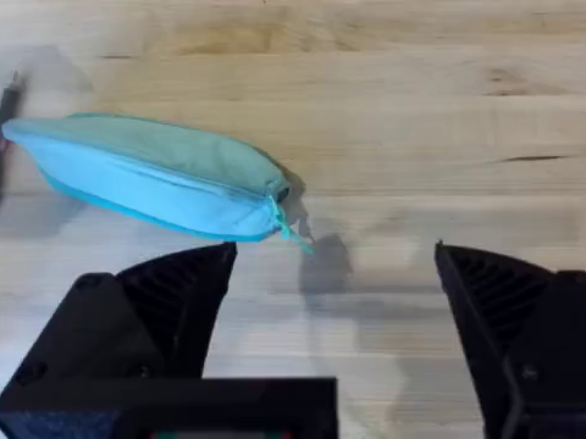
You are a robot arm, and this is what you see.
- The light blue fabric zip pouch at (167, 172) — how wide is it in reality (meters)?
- Approximately 0.084 meters.
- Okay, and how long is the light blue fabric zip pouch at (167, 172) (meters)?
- I make the light blue fabric zip pouch at (167, 172) about 0.214 meters.
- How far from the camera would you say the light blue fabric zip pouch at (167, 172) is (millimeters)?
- It's 325 millimeters away.
